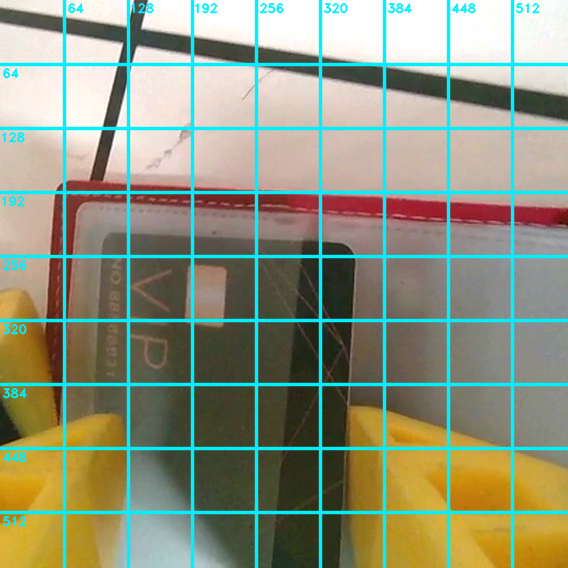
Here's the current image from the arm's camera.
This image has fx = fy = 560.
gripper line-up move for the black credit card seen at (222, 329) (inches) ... left by 0.1, up by 0.5
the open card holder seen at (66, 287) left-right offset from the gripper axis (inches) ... left by 1.4
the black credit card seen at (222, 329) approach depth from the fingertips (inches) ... 0.6
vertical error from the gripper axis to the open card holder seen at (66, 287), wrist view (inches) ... up by 0.3
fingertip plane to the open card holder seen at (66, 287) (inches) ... 1.4
